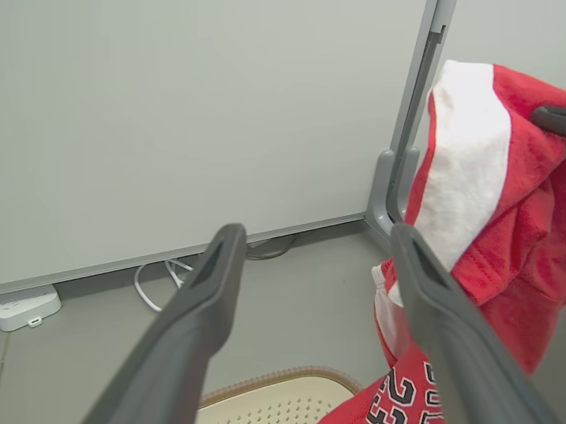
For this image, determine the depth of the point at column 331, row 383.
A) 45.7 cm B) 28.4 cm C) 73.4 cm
A)
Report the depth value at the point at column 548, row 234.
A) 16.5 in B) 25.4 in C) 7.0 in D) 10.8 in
C)
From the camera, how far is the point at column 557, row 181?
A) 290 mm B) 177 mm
B)
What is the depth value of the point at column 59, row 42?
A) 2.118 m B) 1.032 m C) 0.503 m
C)
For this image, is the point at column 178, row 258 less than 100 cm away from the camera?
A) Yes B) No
A)
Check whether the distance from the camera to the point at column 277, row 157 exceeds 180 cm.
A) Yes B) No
B)
